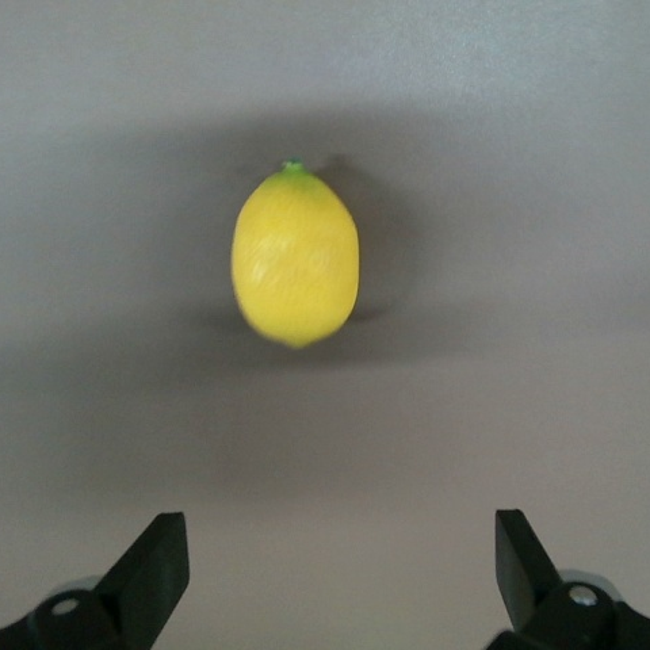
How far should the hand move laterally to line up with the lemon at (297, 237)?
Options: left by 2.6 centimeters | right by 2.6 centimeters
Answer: left by 2.6 centimeters
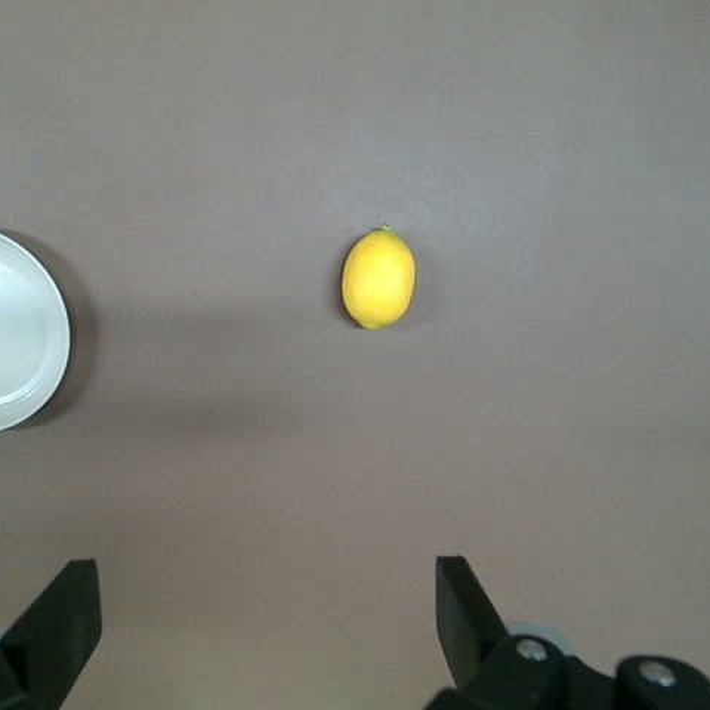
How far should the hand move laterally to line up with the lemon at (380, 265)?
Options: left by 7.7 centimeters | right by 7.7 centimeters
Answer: right by 7.7 centimeters
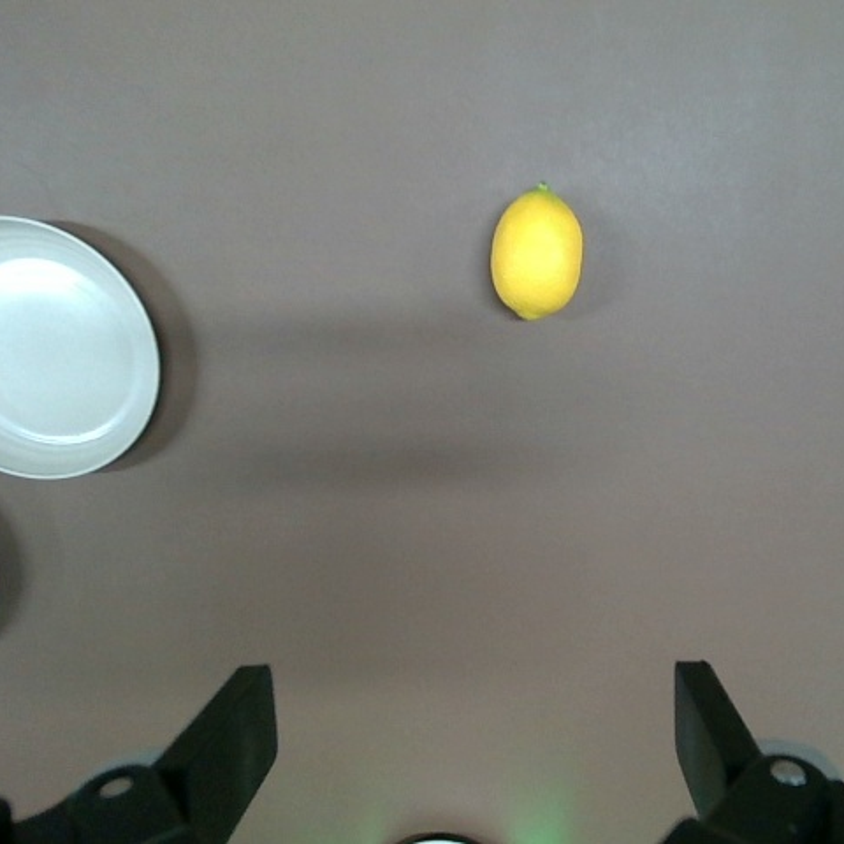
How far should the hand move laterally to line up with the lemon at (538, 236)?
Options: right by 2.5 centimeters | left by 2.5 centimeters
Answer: right by 2.5 centimeters
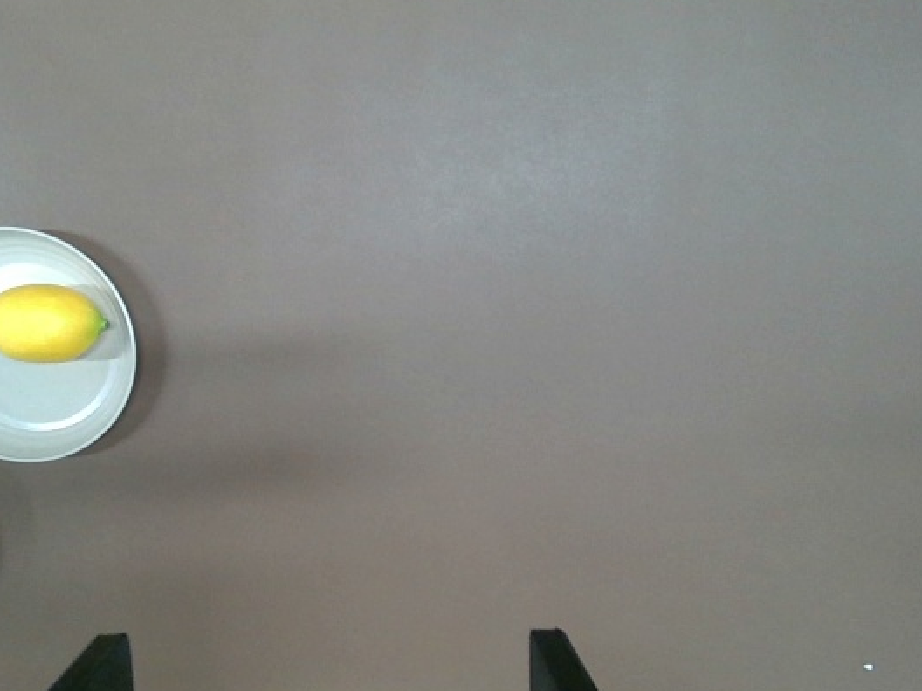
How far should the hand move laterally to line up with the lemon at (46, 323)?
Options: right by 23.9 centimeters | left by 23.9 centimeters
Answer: left by 23.9 centimeters
